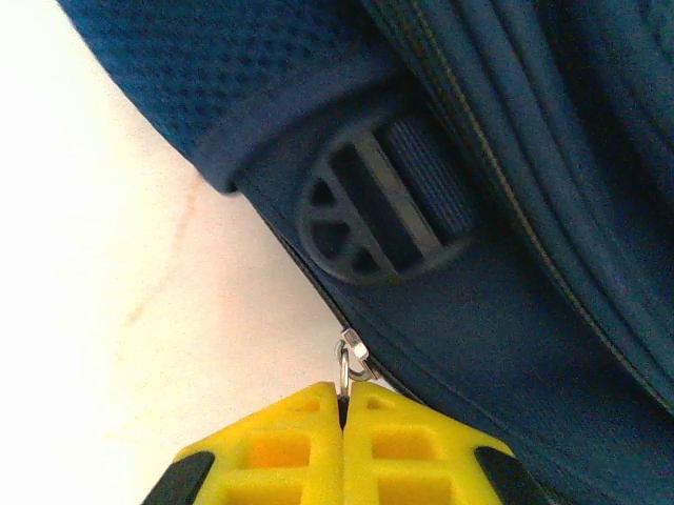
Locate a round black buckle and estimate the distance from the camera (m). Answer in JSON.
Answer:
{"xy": [377, 210], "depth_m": 0.079}

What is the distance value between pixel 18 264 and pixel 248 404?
0.253 ft

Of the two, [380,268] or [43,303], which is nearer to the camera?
[380,268]

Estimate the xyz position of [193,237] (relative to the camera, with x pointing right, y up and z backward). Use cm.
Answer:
(-4.1, 0.4, -11.8)

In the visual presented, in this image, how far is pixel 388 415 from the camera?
7.5 centimetres

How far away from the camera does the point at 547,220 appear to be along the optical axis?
72mm

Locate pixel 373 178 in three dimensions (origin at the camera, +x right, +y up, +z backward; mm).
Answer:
(7, 14, -77)

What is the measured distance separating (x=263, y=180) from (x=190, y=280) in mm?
52

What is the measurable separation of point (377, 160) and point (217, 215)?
0.059 m

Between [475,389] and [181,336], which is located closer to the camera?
[475,389]

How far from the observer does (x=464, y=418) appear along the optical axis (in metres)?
0.088

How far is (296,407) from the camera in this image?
7.9 cm

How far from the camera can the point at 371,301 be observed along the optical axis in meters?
0.087

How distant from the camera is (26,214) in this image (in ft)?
0.376

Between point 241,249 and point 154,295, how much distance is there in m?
0.029

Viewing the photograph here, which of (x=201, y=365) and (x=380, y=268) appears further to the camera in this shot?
(x=201, y=365)

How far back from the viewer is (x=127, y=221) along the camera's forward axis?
0.117 meters

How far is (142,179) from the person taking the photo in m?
0.115
